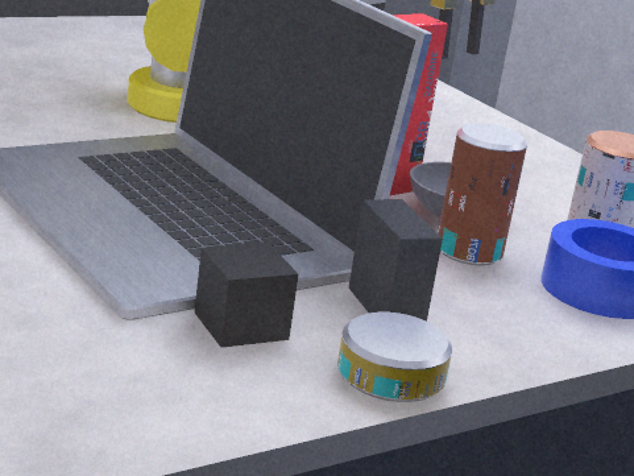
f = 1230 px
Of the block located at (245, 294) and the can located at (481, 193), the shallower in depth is the block.
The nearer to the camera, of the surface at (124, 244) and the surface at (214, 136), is the surface at (124, 244).
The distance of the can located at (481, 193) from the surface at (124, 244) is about 0.327 meters.
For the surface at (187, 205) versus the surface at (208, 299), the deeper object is the surface at (187, 205).
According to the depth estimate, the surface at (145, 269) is 1.034 meters from the camera.
